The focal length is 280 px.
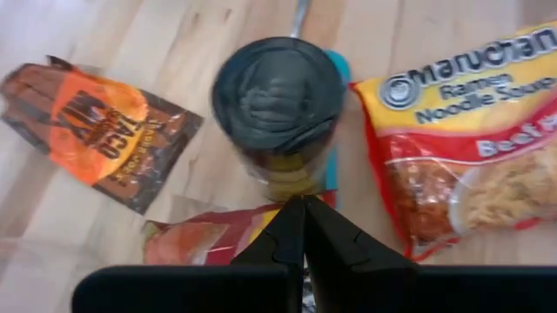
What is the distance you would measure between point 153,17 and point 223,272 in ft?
0.894

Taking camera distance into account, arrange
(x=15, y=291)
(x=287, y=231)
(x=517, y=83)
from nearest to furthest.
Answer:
1. (x=287, y=231)
2. (x=517, y=83)
3. (x=15, y=291)

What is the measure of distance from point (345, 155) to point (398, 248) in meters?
0.067

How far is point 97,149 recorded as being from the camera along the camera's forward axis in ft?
0.657

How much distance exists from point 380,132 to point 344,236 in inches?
4.39

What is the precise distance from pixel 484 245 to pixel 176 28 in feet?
0.916

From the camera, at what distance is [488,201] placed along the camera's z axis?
14.3 centimetres

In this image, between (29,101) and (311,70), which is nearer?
(311,70)

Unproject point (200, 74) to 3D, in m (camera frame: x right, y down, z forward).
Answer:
(-0.063, -0.067, 0.223)

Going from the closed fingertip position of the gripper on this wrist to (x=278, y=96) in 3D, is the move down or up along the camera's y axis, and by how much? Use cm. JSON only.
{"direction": "up", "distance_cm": 3.9}

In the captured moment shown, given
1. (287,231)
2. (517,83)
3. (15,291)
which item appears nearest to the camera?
(287,231)

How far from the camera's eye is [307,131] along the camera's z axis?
87 mm

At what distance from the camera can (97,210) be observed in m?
0.192

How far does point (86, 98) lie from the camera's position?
201 mm

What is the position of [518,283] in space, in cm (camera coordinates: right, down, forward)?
(3.0, 1.6, 3.5)

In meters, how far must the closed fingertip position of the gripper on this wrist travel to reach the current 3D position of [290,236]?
0.039

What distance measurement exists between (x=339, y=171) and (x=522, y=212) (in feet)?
0.323

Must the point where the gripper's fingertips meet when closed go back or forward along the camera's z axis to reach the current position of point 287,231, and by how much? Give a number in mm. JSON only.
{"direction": "back", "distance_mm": 35}

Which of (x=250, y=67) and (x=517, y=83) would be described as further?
(x=517, y=83)

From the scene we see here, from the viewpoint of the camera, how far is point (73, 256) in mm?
183

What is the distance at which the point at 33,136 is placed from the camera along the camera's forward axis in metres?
0.193

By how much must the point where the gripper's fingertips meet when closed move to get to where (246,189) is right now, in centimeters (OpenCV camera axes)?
(-3.3, 0.2, 8.1)

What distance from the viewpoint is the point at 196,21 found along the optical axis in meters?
0.241

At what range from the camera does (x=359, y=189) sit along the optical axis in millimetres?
186

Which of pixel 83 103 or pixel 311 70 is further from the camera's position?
pixel 83 103

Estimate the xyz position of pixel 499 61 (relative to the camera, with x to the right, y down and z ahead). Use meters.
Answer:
(0.124, -0.055, 0.157)

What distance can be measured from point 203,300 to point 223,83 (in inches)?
2.86
